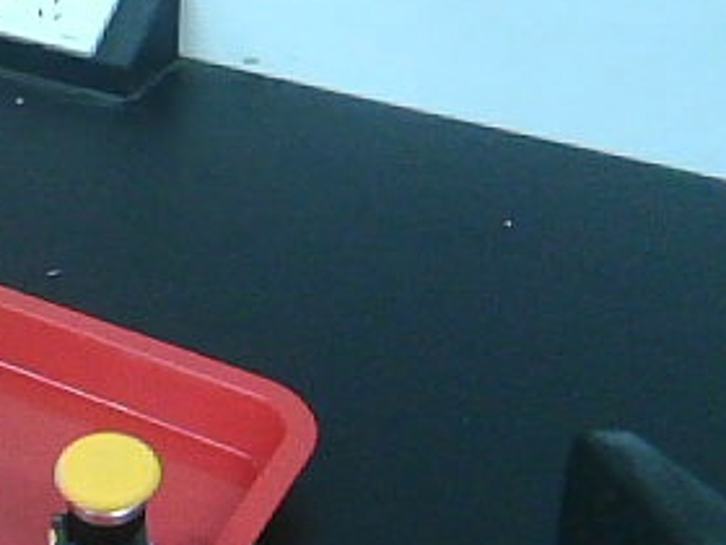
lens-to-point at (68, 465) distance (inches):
18
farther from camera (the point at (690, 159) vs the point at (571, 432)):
point at (690, 159)
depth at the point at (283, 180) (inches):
33
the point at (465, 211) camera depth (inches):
32
